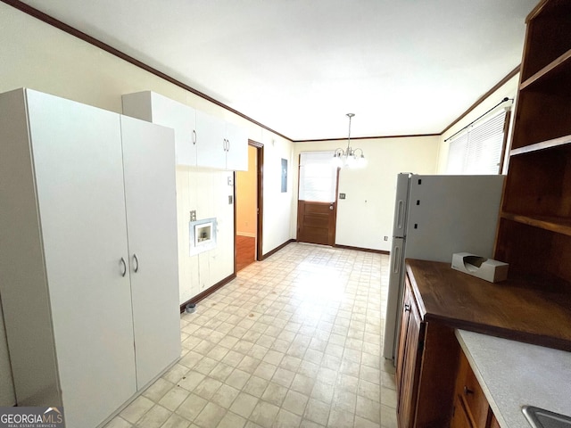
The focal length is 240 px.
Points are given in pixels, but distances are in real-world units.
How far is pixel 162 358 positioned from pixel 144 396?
9.1 inches

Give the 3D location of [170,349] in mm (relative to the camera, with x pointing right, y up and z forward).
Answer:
(-905, -1067, 1860)

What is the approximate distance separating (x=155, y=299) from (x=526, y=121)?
258 centimetres

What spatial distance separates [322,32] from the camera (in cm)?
154

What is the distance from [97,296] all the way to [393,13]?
2331mm

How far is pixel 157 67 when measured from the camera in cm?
209

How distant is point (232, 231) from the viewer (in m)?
3.54

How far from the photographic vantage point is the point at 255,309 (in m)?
2.74

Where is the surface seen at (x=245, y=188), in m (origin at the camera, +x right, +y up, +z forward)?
(-1.03, 0.66, 6.11)

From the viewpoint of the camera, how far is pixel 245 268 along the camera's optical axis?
13.3 ft

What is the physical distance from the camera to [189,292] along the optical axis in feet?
9.02

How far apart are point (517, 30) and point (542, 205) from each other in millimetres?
1123

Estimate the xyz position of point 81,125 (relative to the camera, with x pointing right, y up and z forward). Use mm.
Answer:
(-1033, 450, 1194)

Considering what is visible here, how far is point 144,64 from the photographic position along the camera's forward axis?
6.66 feet

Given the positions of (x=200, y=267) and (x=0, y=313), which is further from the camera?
(x=200, y=267)

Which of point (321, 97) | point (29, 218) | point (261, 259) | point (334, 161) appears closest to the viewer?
point (29, 218)

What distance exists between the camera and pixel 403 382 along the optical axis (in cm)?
136

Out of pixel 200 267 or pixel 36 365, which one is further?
pixel 200 267

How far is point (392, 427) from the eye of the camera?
56.7 inches

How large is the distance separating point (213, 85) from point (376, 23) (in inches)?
64.5

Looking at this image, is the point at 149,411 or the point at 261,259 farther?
the point at 261,259

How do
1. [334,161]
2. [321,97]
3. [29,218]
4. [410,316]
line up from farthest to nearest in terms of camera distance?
[334,161] → [321,97] → [410,316] → [29,218]

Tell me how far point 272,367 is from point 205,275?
1498 mm
